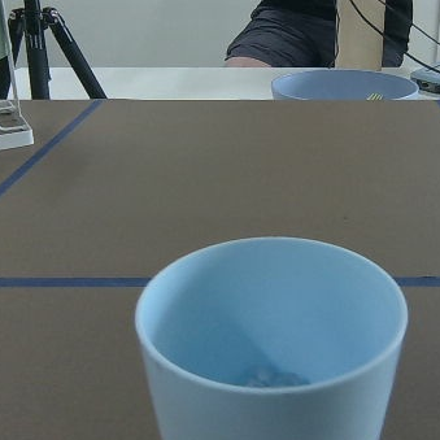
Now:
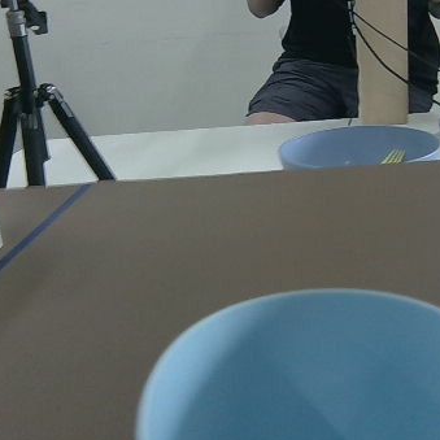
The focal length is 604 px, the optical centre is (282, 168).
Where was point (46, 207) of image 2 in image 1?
[66, 114]
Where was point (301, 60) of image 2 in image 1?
[280, 9]
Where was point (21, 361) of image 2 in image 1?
[81, 224]
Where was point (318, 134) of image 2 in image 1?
[306, 73]
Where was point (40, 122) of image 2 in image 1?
[44, 44]
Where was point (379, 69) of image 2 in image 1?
[358, 20]
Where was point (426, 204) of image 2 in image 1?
[409, 130]
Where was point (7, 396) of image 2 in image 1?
[77, 246]
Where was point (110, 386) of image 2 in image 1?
[163, 242]
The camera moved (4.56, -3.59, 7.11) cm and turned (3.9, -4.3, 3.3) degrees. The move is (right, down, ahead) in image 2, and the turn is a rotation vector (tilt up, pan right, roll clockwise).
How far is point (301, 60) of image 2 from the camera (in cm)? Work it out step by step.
Match in image 1: (280, 9)
Lens distortion: small
Corrected for the turn = (280, 9) rotated by (-3.9, 4.3, -3.3) degrees = (317, 51)
Disparity in x = 317 − 301 = 16 px
Pixels from centre = 317 − 282 = 35 px
Depth = (focal length × move right − pixels from centre × move ahead) ÷ disparity = (604 × 4.56 − 35 × 7.11) ÷ 16 = (2754.24 − 248.85) ÷ 16 = 2505.39 ÷ 16 = 156.6 cm
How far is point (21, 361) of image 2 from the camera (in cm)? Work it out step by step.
Match in image 1: (81, 224)
Lens distortion: small
Corrected for the turn = (81, 224) rotated by (-3.9, 4.3, -3.3) degrees = (133, 274)
Disparity in x = 133 − 21 = 112 px
Pixels from centre = 133 − 282 = -149 px
Depth = (focal length × move right − pixels from centre × move ahead) ÷ disparity = (604 × 4.56 − (-149) × 7.11) ÷ 112 = (2754.24 − (-1059.39)) ÷ 112 = 3813.63 ÷ 112 = 34.1 cm
